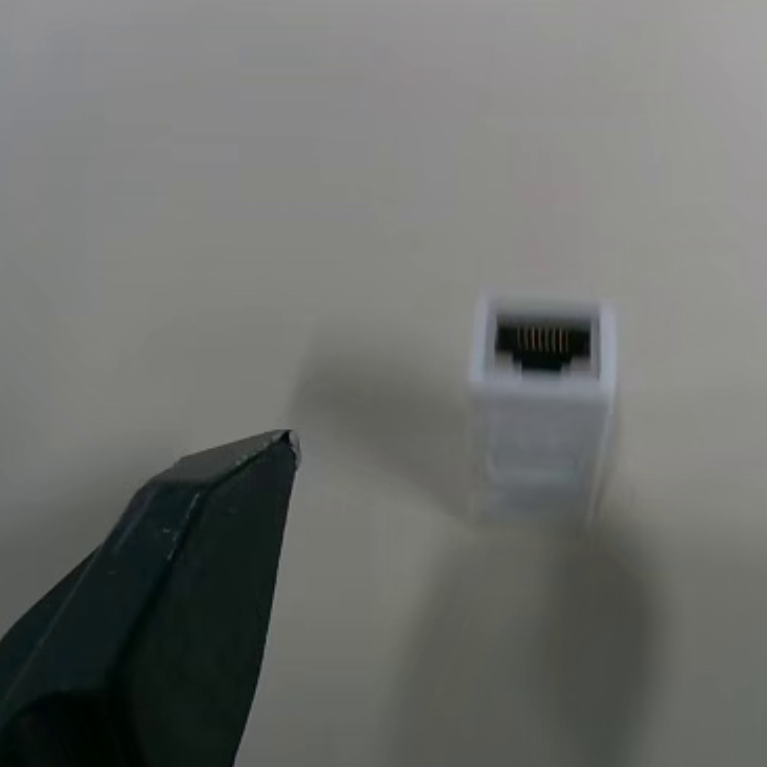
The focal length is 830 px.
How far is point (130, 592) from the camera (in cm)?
6.4
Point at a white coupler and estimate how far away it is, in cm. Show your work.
Pixel: (543, 405)
Edges: (535, 514), (548, 301)
Size in pixels = sqrt((548 - 535)^2 + (514 - 301)^2) = 213 px
True size: about 3.5 cm
Depth = focal length * true size / size in pixels = 830 * 3.5 / 213 = 13.6 cm
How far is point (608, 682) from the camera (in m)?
0.11
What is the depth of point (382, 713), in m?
0.11
